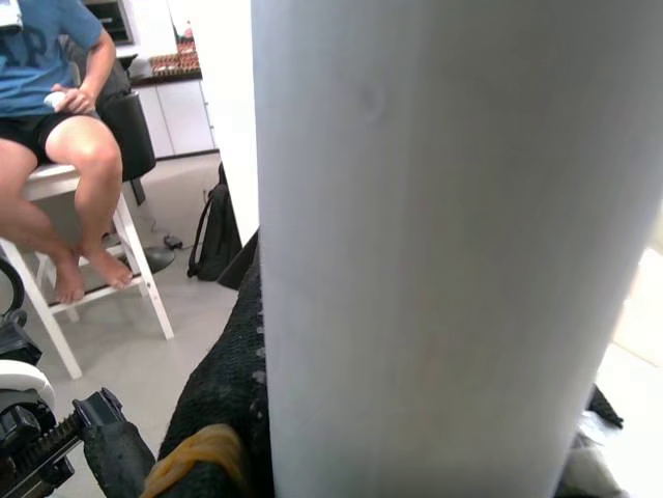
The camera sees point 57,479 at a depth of 0.179 meters.
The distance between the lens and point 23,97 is 1.085 meters.
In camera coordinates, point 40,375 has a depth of 0.190 meters.
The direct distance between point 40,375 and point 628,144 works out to 0.232 meters.
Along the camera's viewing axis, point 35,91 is 1.099 meters out.
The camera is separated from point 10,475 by 0.168 meters.
